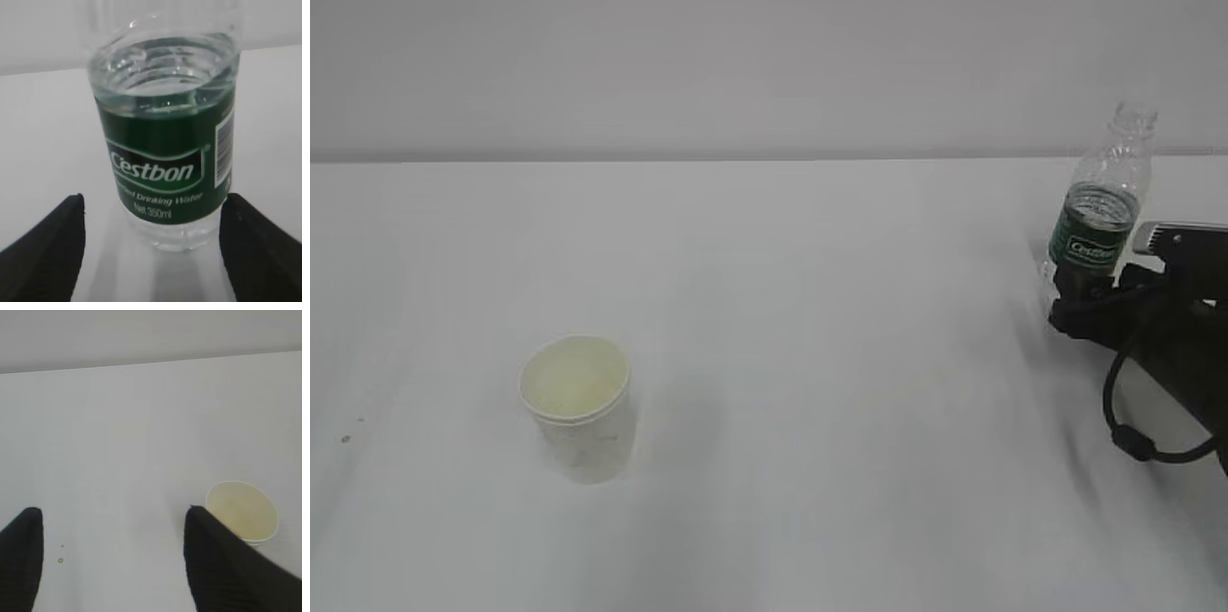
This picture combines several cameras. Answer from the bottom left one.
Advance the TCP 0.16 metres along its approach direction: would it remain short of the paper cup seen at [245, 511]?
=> Yes.
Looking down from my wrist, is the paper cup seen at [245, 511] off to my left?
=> No.
